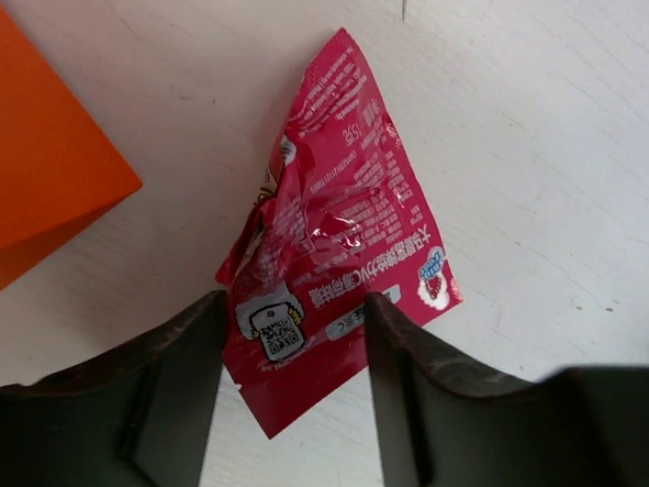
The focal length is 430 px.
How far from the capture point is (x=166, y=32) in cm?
12.9

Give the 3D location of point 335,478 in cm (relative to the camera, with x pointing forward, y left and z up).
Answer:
(17.8, -0.5, -9.9)

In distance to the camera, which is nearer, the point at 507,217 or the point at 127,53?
the point at 127,53

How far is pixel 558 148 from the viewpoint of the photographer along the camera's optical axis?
0.17 m

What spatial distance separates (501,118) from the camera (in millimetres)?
157

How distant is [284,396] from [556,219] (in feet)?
0.41

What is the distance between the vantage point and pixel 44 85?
11.6cm

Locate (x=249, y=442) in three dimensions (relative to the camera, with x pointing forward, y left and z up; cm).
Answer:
(16.6, 2.9, -7.8)

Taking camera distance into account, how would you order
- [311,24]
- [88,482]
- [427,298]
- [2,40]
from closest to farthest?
[88,482], [2,40], [311,24], [427,298]

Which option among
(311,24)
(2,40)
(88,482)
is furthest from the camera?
(311,24)

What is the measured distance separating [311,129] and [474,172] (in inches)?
2.71

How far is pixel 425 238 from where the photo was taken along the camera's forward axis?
156 mm

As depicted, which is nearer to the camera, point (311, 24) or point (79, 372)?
point (79, 372)

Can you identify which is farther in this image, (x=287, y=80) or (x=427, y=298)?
(x=427, y=298)

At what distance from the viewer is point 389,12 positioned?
0.14 metres

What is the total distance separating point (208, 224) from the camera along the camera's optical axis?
14.4 centimetres

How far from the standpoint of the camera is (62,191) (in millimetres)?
109

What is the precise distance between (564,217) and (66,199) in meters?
0.17

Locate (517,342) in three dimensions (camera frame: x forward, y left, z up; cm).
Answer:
(18.1, -8.1, -4.1)

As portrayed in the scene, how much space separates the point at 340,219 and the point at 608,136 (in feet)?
0.37

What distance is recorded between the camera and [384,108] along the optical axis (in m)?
0.14

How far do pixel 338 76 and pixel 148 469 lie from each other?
0.358 ft

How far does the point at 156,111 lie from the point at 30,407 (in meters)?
0.11
